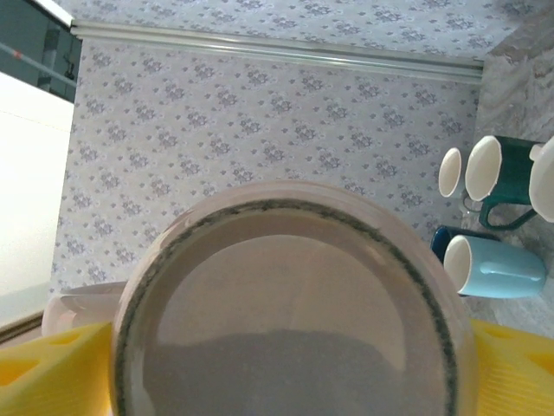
Is the handle at pixel <487, 205> right of the gripper or left of it?
right
how far to the dark green mug from the fingertips
No need to be exact.
40 centimeters
